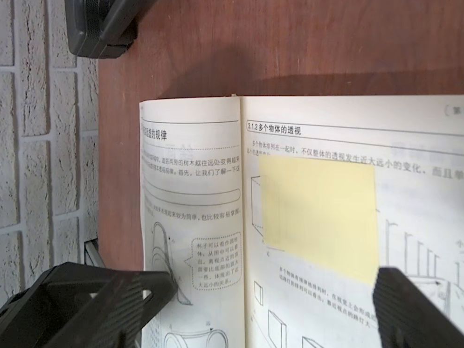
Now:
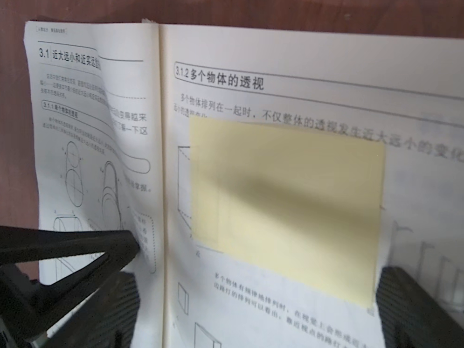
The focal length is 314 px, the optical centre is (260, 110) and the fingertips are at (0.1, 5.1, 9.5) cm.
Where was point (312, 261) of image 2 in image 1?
[339, 254]
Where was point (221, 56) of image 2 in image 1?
[275, 114]
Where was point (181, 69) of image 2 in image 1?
[252, 125]
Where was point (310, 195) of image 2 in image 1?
[334, 206]
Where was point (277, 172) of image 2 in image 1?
[313, 191]
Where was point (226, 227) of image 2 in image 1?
[285, 232]
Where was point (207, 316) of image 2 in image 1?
[276, 303]
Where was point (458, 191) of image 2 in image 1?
[420, 192]
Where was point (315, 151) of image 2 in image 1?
[333, 174]
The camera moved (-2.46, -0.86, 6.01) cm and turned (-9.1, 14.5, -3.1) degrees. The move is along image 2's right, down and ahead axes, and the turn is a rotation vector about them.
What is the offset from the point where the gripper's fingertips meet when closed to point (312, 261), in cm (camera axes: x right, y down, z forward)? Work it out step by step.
In image 1: (339, 254)
Lens distortion: small
Without the rotation = (339, 254) rotated by (9.1, -14.5, 3.1) degrees = (250, 196)
Shift in y = 196 - 261 = -65 px
Pixels from centre = 196 - 110 = 86 px
Depth = (focal length × move down - pixels from centre × move ahead) / shift = (314 × (-0.86) - 86 × 6.01) / (-65) = (-270.04 - 516.86) / (-65) = -786.9 / (-65) = 12.1 cm
Right of the camera ≈ 2.0 cm
Down from the camera ≈ 5.4 cm
Offset = (right, down, depth) - fingertips = (2.0, 5.4, 12.1) - (0.1, 5.1, 9.5) = (1.9, 0.3, 2.6) cm
Between the fingers? no
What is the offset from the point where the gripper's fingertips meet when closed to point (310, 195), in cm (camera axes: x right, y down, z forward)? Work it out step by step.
In image 1: (334, 206)
Lens distortion: small
Without the rotation = (334, 206) rotated by (9.1, -14.5, 3.1) degrees = (248, 153)
Shift in x = 248 - 310 = -62 px
Pixels from centre = 248 - 260 = -12 px
Depth = (focal length × move right - pixels from centre × move ahead) / shift = (314 × (-2.46) - (-12) × 6.01) / (-62) = (-772.44 - (-72.12)) / (-62) = -700.32 / (-62) = 11.3 cm
Right of the camera ≈ 1.8 cm
Down from the camera ≈ 2.9 cm
Offset = (right, down, depth) - fingertips = (1.8, 2.9, 11.3) - (0.1, 5.1, 9.5) = (1.7, -2.2, 1.8) cm
Between the fingers? no
